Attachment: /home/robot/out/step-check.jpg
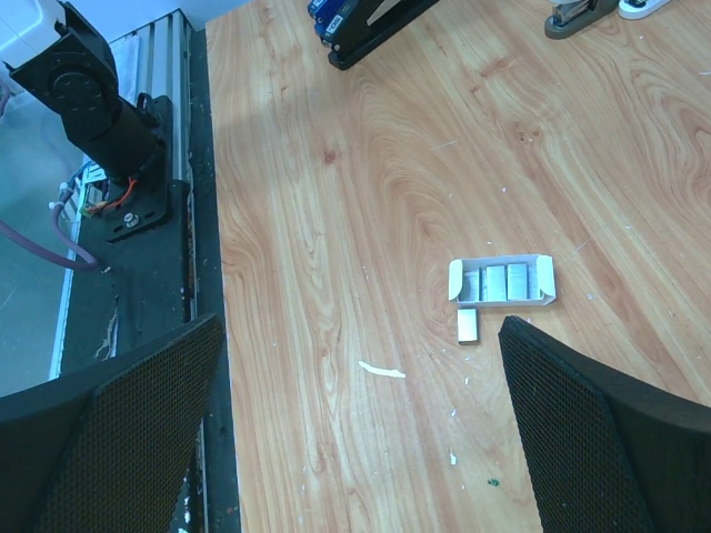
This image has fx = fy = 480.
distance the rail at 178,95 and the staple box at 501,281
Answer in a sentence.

The vector from the rail at 178,95 to the staple box at 501,281 has a length of 18.0 inches.

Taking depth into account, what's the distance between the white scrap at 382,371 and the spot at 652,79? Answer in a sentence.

The spot at 652,79 lies at a distance from the white scrap at 382,371 of about 12.0 inches.

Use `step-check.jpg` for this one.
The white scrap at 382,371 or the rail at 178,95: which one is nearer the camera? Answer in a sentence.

When the white scrap at 382,371 and the rail at 178,95 are compared by distance to the camera, the closer is the white scrap.

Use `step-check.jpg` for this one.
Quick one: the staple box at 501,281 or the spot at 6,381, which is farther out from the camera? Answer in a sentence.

Between the spot at 6,381 and the staple box at 501,281, the one lying at greater depth is the spot at 6,381.

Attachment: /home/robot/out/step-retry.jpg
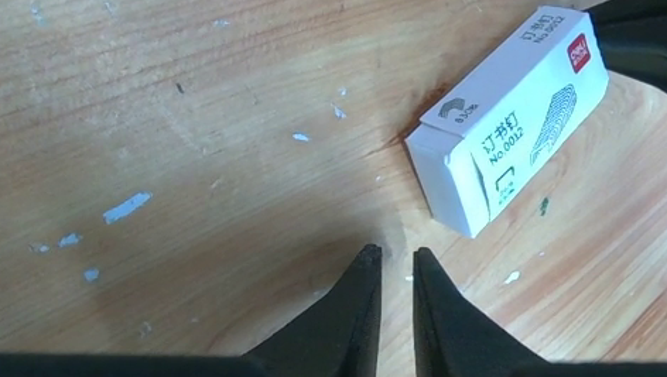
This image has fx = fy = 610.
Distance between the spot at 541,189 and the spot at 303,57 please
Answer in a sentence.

The spot at 541,189 and the spot at 303,57 are 4.0 inches apart.

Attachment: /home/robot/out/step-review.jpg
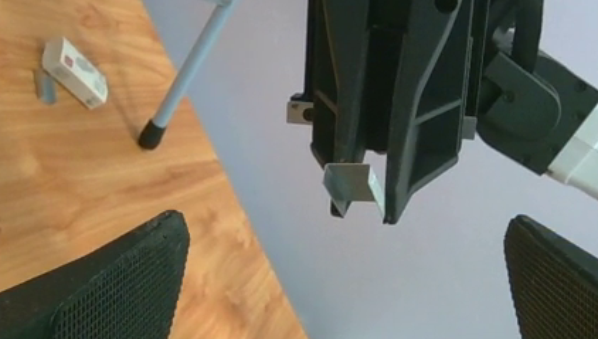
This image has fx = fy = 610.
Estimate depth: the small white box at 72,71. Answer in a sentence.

In this image, the depth of the small white box at 72,71 is roughly 19.2 inches.

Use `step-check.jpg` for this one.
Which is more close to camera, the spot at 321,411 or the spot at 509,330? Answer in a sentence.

Looking at the spot at 321,411 and the spot at 509,330, what sits nearer the lens is the spot at 509,330.

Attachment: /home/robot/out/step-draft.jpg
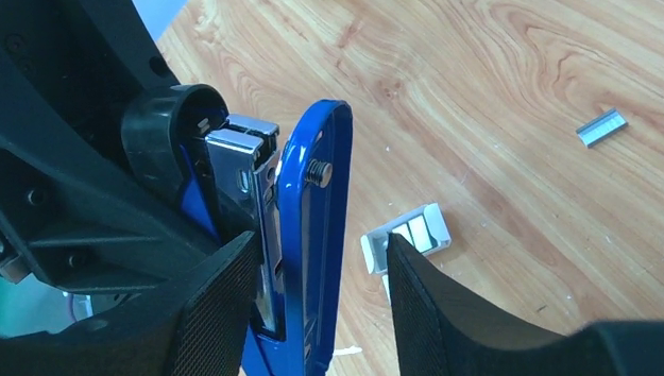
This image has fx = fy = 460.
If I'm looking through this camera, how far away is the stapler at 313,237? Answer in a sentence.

From the lens, the stapler at 313,237 is about 5.6 inches away.

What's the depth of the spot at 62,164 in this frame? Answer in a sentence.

Along the camera's viewing axis, the spot at 62,164 is 5.4 inches out.

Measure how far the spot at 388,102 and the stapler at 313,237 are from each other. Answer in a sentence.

The stapler at 313,237 lies at a distance from the spot at 388,102 of about 10.6 inches.

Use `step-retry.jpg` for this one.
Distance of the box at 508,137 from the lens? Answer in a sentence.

The box at 508,137 appears at a camera distance of 5.7 inches.

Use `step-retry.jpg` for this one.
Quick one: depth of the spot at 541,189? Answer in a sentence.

The z-distance from the camera to the spot at 541,189 is 7.5 inches.

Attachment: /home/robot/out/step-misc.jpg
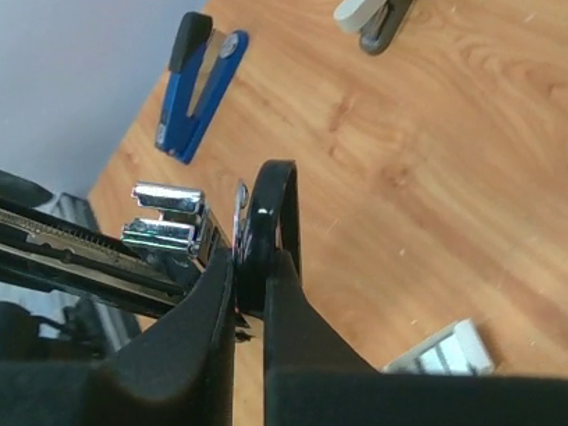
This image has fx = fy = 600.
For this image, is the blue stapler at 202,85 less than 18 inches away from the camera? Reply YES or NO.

NO

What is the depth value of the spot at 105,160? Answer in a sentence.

The camera's distance to the spot at 105,160 comes out to 32.6 inches.

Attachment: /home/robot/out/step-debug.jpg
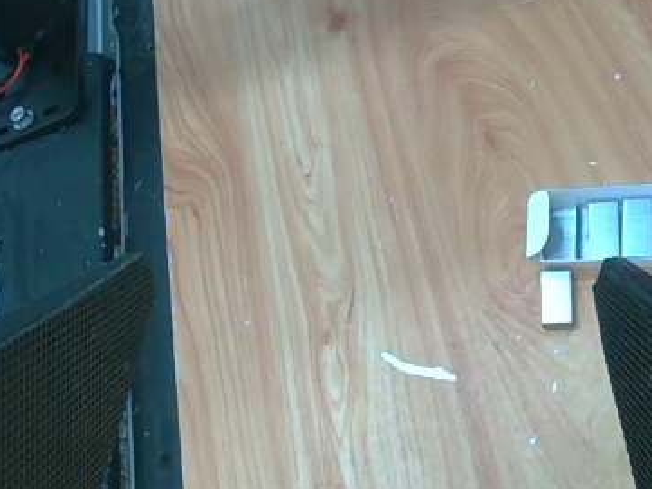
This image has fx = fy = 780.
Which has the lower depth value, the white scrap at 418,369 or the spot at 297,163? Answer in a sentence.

Looking at the white scrap at 418,369 and the spot at 297,163, the camera sits closer to the white scrap at 418,369.

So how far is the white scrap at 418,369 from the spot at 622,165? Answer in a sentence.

A string stretched from the white scrap at 418,369 to the spot at 622,165 would measure 4.9 inches.

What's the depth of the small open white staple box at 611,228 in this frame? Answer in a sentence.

In camera coordinates, the small open white staple box at 611,228 has a depth of 12.1 inches.

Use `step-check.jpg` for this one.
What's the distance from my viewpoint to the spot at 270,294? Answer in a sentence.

The image puts the spot at 270,294 at a depth of 14.9 inches.

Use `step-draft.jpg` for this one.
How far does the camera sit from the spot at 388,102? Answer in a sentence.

The distance from the camera to the spot at 388,102 is 15.4 inches.

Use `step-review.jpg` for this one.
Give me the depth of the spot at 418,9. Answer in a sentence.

The camera's distance to the spot at 418,9 comes out to 8.1 inches.

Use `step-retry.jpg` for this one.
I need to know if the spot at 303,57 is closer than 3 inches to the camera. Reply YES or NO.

NO

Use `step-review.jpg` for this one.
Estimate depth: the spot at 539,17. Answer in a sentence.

The spot at 539,17 has a depth from the camera of 12.2 inches.

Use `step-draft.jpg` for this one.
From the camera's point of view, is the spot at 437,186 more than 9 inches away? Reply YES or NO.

YES

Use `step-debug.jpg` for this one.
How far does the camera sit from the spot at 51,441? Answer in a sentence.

The range from the camera to the spot at 51,441 is 4.5 inches.

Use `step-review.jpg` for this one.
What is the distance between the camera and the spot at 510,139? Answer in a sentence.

The image puts the spot at 510,139 at a depth of 12.6 inches.

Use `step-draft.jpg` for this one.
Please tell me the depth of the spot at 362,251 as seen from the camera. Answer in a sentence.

The camera's distance to the spot at 362,251 comes out to 14.2 inches.

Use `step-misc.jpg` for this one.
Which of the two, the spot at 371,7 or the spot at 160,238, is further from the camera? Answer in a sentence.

Of the spot at 371,7 and the spot at 160,238, the one sitting further away is the spot at 371,7.

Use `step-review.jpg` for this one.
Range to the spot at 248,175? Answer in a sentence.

The spot at 248,175 has a depth from the camera of 31.5 inches.

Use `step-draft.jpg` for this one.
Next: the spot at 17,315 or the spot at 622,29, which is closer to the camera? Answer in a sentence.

Weighing the spot at 17,315 against the spot at 622,29 for camera distance, the nearer is the spot at 622,29.

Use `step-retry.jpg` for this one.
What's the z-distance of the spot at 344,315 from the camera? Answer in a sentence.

The camera's distance to the spot at 344,315 comes out to 3.8 inches.

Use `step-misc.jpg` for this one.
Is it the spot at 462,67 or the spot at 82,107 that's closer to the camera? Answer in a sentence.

Of the spot at 462,67 and the spot at 82,107, the lower depth value goes to the spot at 462,67.

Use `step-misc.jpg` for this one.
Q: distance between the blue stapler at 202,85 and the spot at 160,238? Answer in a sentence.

The segment joining the blue stapler at 202,85 and the spot at 160,238 has a length of 19.3 inches.

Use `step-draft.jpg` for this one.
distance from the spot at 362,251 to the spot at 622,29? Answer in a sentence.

Going straight from the spot at 362,251 to the spot at 622,29 covers 9.3 inches.

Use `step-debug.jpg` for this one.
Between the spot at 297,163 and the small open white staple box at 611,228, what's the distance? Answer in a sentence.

As the crow flies, the spot at 297,163 to the small open white staple box at 611,228 is 6.4 inches.

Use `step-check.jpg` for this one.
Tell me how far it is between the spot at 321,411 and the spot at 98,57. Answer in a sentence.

The distance from the spot at 321,411 to the spot at 98,57 is 13.5 inches.

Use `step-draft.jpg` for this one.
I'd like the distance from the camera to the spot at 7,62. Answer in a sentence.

The camera is separated from the spot at 7,62 by 5.2 inches.

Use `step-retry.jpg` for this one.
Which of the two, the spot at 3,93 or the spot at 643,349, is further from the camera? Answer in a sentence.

In terms of distance to the camera, between the spot at 3,93 and the spot at 643,349 the larger belongs to the spot at 643,349.

